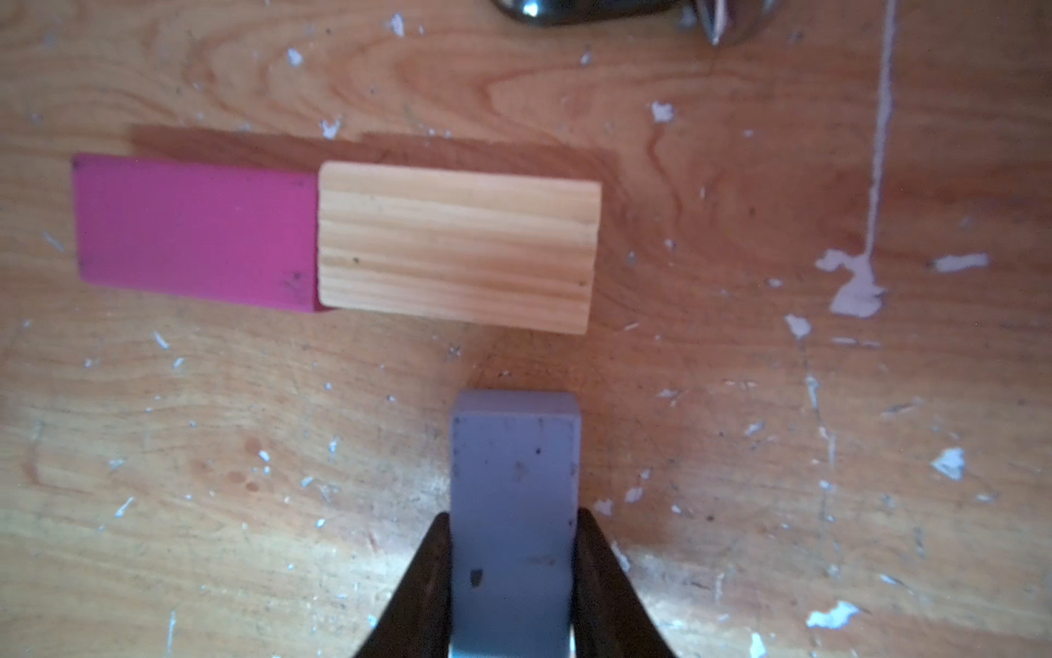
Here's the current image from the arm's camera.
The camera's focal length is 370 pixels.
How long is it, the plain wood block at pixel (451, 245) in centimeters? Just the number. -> 6.0
